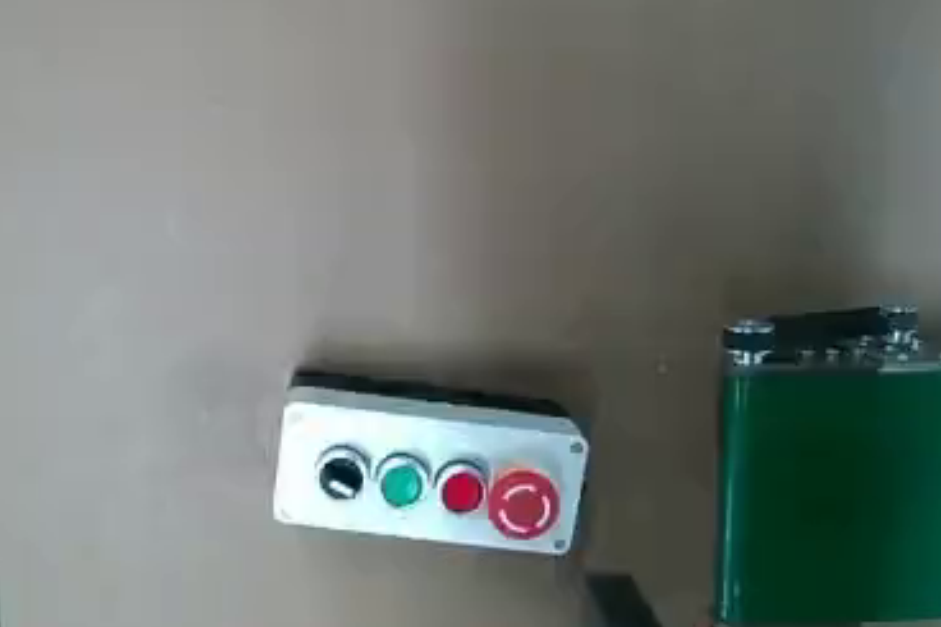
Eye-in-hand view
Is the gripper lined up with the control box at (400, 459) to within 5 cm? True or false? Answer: False.
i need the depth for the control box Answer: Somewhere near 54.5 cm.
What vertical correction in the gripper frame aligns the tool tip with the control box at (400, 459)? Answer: It's 10.3 cm down in the gripper's frame.
